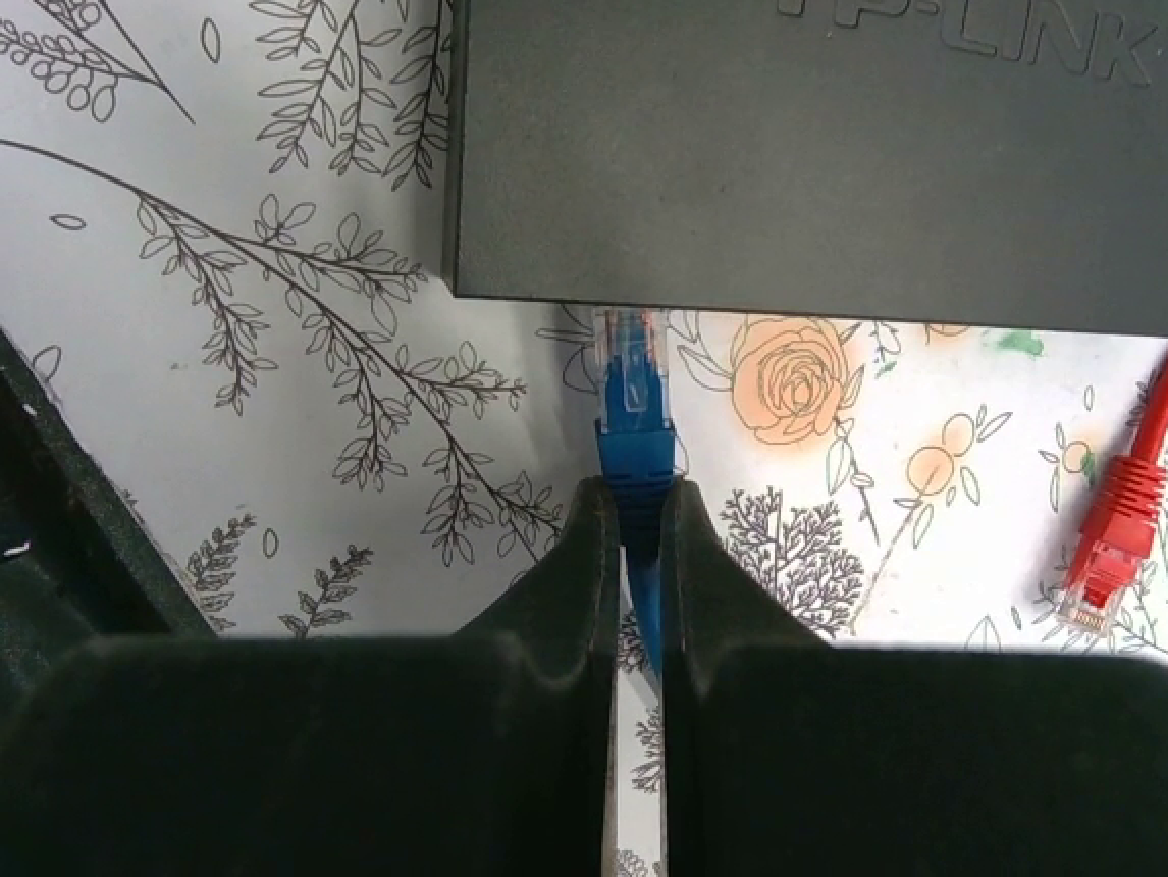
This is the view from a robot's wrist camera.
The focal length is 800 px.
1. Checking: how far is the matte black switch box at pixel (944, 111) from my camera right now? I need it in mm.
About 128 mm from the camera.
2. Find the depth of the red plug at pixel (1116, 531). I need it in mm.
It's 186 mm away.
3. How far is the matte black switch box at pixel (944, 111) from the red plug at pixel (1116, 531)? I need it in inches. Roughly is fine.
I'd say 5 in.
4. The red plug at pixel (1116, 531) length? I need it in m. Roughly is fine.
Roughly 0.04 m.
